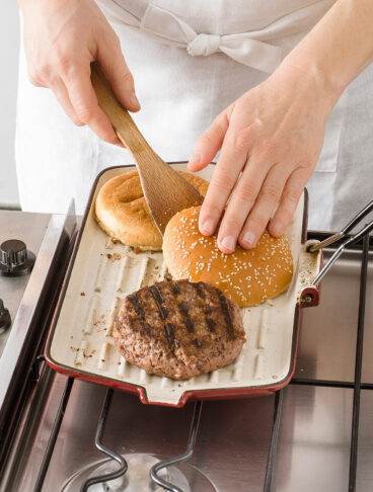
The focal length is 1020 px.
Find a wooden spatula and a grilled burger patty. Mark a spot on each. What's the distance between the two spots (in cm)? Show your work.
Wooden spatula: pixel (146, 159), depth ≈ 96.1 cm
Grilled burger patty: pixel (178, 329), depth ≈ 82.1 cm
Gap in the image plane ≈ 15.2 cm
Depth gap = 96.1 - 82.1 = 14.0 cm
Distance = √(gap in the image plane² + depth gap²) = √(15.2² + 14.0²) = 20.7 cm
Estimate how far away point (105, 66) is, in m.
0.97
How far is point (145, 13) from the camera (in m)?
1.07
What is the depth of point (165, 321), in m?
0.83
